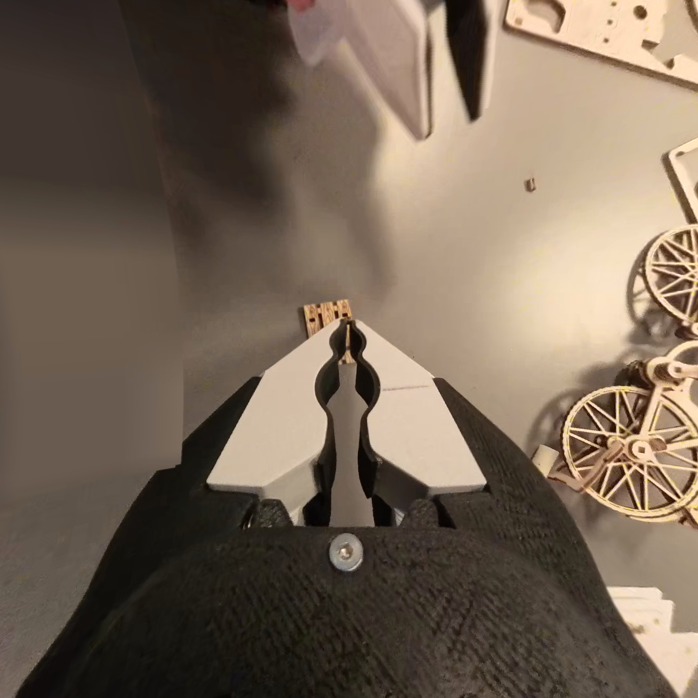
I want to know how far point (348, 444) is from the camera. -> It's 16.4 cm away.
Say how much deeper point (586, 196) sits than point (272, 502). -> Point (586, 196) is 11.5 cm farther back.
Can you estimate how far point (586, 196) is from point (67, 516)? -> ~34.0 cm
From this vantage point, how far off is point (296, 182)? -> Around 16.2 cm.
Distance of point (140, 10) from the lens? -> Roughly 15.6 cm.
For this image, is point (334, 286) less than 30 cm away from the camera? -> Yes
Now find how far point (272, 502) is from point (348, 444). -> It comes to 10.7 cm.
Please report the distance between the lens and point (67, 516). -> 15.2 cm, roughly.
